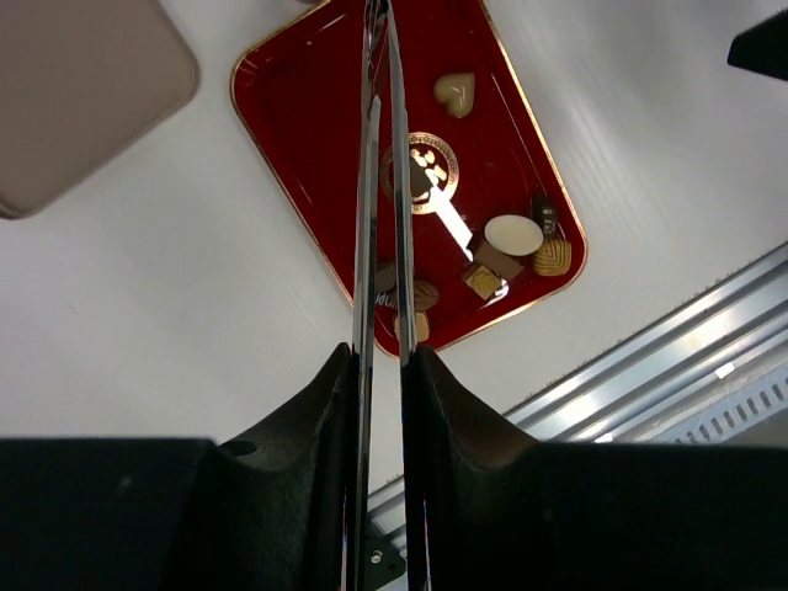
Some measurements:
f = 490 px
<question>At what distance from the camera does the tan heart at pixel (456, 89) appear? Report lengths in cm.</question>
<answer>About 31.2 cm.</answer>
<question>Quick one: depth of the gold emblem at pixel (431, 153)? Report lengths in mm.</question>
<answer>About 333 mm.</answer>
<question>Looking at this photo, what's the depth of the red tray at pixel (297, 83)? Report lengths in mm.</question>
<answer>About 320 mm.</answer>
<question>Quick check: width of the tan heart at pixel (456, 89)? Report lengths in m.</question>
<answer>About 0.025 m.</answer>
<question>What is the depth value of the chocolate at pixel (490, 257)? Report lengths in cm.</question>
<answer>About 33.6 cm.</answer>
